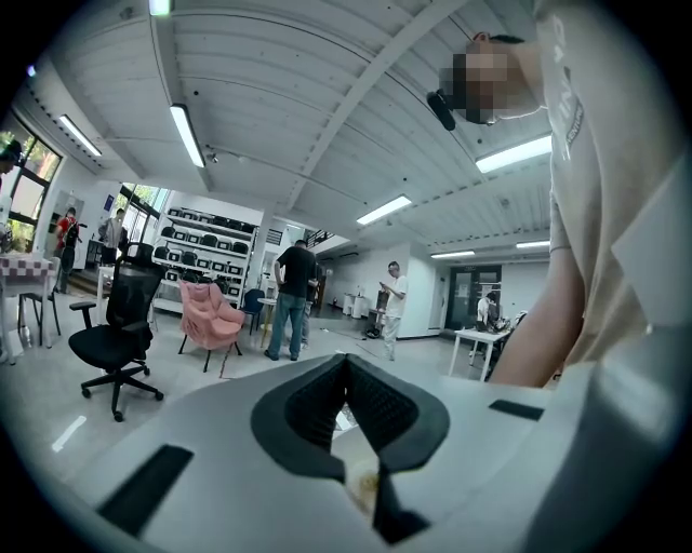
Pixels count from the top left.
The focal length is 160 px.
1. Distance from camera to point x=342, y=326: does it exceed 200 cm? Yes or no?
yes
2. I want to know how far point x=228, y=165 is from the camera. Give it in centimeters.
218.5
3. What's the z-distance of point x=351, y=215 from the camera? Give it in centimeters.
369.5
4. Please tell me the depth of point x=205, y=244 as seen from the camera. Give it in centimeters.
253.7
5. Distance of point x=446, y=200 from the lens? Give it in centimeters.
232.1
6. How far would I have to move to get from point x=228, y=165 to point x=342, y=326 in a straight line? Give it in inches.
179.2
